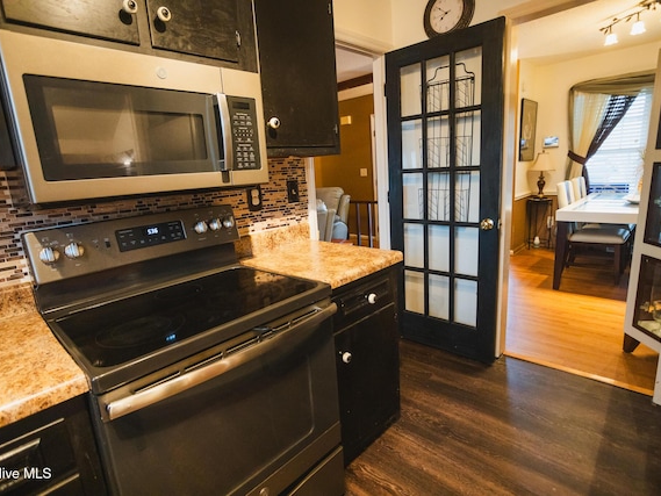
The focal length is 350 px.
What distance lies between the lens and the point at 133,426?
0.77 m

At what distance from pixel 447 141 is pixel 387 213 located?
26.1 inches

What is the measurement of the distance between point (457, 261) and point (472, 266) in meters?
0.10

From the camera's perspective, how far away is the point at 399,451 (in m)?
1.66

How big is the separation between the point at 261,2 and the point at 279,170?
0.73 meters

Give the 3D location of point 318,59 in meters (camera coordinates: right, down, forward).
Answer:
(-0.05, -0.78, 1.48)

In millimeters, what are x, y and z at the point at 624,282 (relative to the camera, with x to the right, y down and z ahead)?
(2951, 351, 3684)

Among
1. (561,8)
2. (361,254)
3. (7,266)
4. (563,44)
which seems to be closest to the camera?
(7,266)

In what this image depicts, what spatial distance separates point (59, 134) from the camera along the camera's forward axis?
86cm

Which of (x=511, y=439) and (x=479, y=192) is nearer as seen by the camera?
(x=511, y=439)

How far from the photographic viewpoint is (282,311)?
106 centimetres

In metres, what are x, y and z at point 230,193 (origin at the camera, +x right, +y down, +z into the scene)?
(-0.46, -0.25, 1.61)

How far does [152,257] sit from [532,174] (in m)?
5.68

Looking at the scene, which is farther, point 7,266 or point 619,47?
point 619,47

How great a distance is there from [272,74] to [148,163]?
23.4 inches

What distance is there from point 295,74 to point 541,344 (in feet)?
7.94

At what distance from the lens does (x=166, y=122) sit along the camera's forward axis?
105cm

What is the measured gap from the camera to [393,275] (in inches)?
63.7

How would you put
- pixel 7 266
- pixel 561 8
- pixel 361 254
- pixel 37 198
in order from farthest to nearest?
pixel 561 8 → pixel 361 254 → pixel 7 266 → pixel 37 198

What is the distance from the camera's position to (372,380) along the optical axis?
5.18 feet

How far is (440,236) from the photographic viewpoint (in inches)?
96.1

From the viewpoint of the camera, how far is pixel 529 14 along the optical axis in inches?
76.5

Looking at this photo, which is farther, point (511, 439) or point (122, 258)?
point (511, 439)
